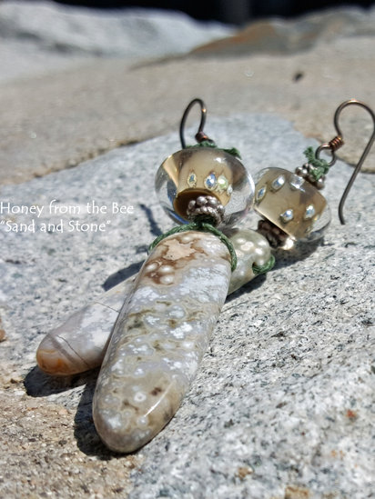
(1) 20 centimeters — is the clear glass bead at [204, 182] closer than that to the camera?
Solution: Yes.
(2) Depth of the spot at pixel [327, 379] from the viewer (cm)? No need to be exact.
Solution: It's 11 centimeters away.
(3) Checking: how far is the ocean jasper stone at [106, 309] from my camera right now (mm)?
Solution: It's 128 millimeters away.
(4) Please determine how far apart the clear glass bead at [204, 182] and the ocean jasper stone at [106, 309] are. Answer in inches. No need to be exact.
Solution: Straight line: 1 inch.
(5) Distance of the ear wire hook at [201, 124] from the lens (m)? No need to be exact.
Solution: Estimated at 0.15 meters.
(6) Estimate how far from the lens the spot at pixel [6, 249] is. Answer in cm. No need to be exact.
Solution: The camera is 15 centimeters from the spot at pixel [6, 249].
